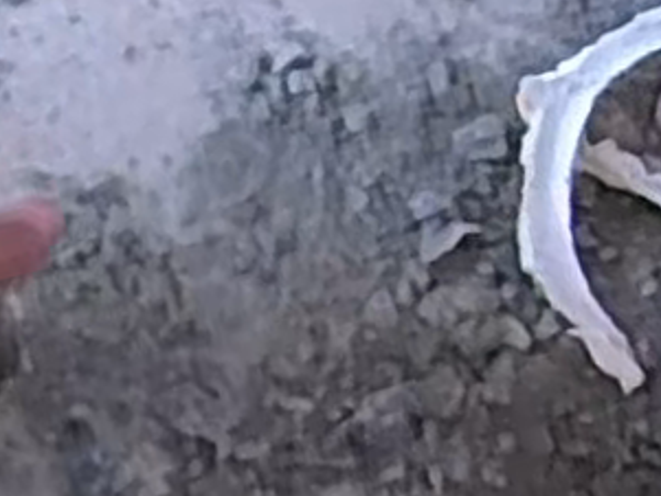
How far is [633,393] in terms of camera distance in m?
0.544

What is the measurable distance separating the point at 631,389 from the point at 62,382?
7.51 inches

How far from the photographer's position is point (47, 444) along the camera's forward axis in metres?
0.548

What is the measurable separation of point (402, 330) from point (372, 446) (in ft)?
0.135

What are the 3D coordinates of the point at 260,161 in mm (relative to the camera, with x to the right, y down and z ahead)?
(-24, -30, 569)

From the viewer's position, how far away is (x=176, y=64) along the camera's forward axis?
583 millimetres

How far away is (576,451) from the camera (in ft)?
1.782

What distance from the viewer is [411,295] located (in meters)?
0.557

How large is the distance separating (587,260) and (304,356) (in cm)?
10.4

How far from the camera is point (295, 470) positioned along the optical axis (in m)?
0.546

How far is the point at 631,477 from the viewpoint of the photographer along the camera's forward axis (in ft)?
1.778

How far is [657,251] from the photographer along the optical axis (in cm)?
56.1

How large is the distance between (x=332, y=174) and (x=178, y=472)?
11.5cm

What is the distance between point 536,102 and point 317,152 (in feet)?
0.258

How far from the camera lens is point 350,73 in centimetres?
58.1

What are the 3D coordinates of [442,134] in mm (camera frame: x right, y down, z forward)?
(39, -40, 572)

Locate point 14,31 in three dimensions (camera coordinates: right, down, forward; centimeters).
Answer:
(-11.2, -7.7, 58.1)

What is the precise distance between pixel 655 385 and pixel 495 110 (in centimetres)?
11.1
